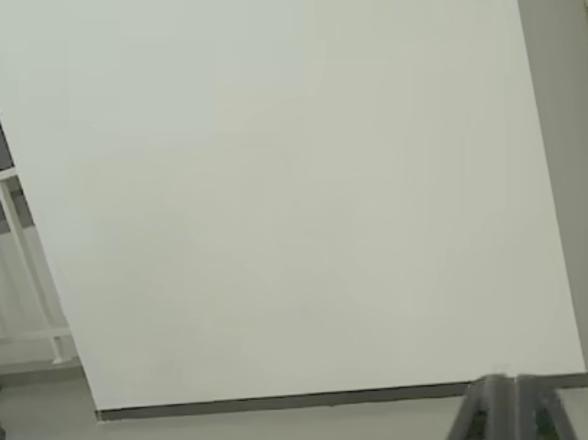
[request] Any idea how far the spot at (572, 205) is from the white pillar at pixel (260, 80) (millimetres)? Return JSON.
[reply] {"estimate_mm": 836}
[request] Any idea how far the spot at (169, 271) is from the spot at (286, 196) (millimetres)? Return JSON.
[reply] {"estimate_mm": 497}
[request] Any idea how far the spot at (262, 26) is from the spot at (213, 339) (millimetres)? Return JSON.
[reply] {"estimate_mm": 888}
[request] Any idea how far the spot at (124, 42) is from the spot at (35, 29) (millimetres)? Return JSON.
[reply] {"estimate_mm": 331}
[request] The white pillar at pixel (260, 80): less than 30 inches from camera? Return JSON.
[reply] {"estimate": false}
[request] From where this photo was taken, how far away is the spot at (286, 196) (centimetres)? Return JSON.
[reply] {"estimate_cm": 190}
